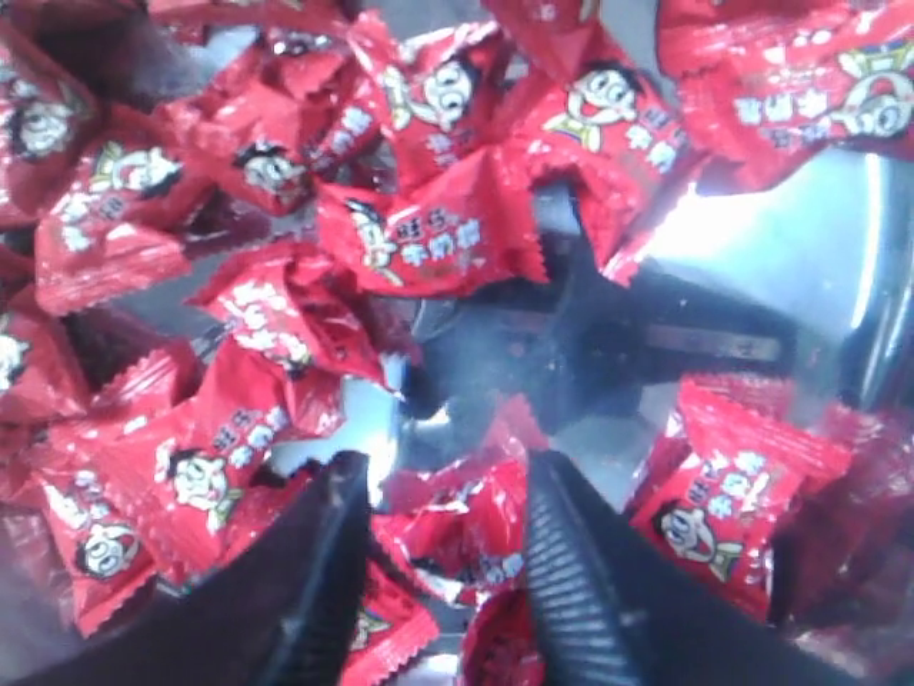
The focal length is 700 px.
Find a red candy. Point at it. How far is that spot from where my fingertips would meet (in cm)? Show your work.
Where the fingertips would meet: at (451, 500), depth ≈ 12.0 cm
Red candy: at (454, 236), depth ≈ 11.6 cm
Forward = object depth - fingertip depth = 11.6 - 12.0 = -0.4 cm
Right of the fingertips ≈ 0.1 cm
Down from the fingertips ≈ -4.5 cm
Distance = √(forward² + right² + down²) = √((-0.4)² + 0.1² + (-4.5)²) = 4.5 cm
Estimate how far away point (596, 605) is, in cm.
9.2
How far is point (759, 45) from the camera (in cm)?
10.9
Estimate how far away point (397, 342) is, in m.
0.144
